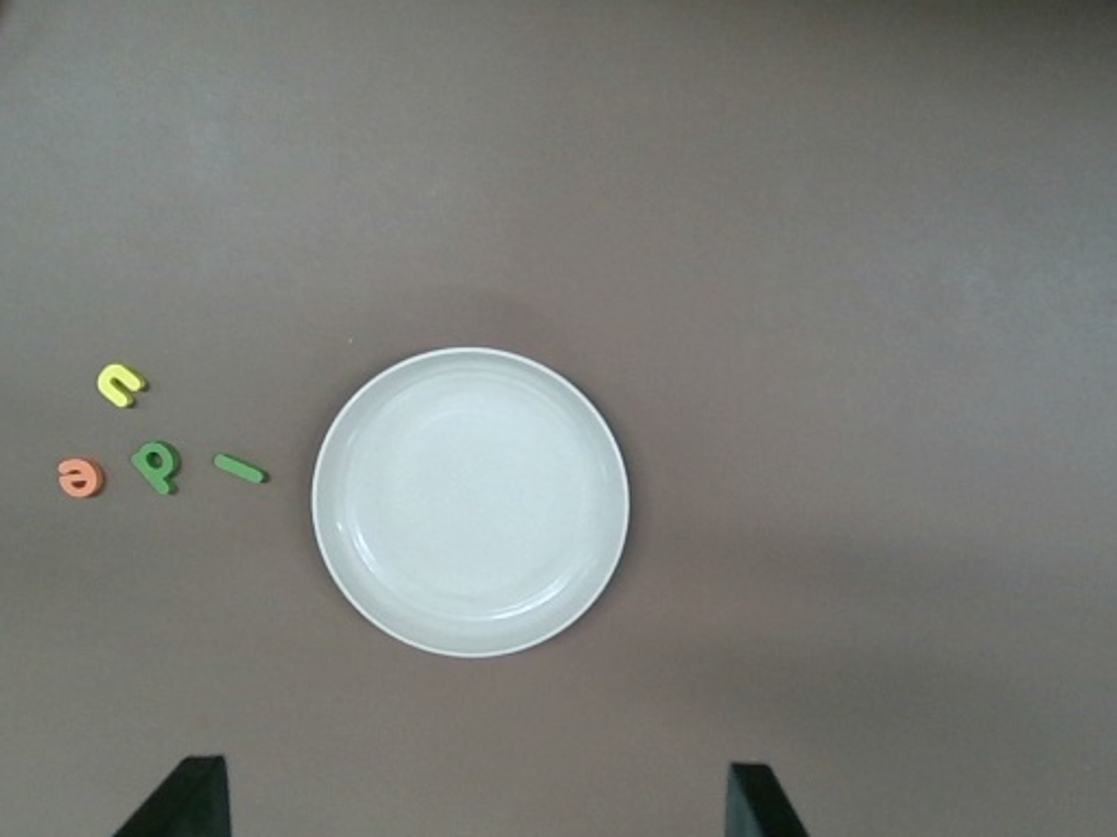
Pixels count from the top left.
I'm about to grab the beige plate. How wide is it? Answer: 20cm
